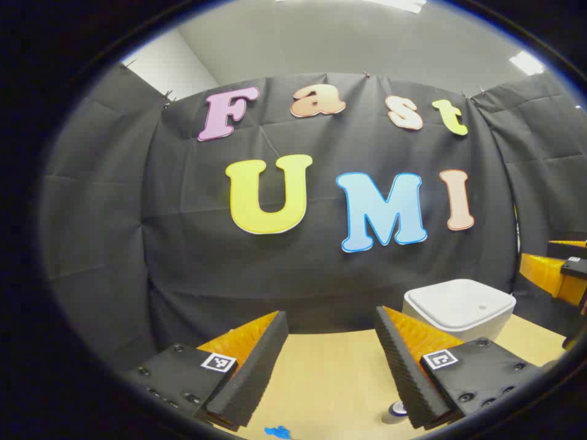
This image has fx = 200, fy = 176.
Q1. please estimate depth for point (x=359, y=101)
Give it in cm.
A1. About 73.9cm

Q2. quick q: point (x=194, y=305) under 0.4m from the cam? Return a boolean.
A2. False

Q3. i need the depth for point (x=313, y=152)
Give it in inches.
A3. About 29.9in

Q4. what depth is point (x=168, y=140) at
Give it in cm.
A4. About 86.4cm

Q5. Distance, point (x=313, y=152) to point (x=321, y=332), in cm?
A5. About 88.5cm

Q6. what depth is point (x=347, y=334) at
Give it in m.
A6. About 0.626m

